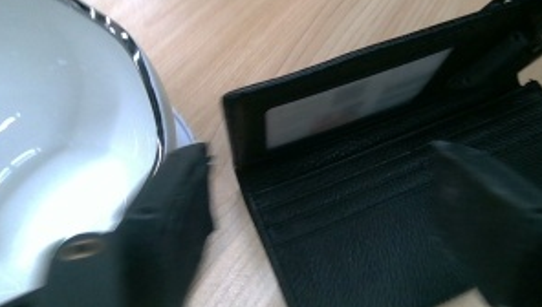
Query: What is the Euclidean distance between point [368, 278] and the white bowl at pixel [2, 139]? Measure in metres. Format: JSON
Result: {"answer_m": 0.192}
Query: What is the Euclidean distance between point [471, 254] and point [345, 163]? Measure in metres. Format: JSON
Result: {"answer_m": 0.131}
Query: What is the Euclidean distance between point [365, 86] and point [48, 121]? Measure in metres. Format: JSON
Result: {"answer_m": 0.163}
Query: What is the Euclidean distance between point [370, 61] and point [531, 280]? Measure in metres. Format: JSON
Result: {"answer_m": 0.106}
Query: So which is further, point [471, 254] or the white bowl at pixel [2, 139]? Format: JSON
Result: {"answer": "white bowl at pixel [2, 139]"}
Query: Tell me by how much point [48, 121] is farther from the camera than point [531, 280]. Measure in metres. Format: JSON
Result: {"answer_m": 0.140}
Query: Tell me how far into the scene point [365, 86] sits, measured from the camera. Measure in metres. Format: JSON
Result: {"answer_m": 0.176}
